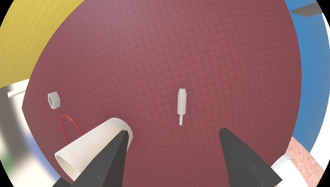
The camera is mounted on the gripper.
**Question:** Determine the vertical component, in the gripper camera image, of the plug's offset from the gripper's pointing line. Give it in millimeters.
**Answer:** 6 up

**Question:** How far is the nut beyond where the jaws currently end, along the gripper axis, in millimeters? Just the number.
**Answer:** 71

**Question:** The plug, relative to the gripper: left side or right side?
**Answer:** right

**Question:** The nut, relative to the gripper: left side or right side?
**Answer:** left

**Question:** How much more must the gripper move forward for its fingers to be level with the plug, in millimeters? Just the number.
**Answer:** 41

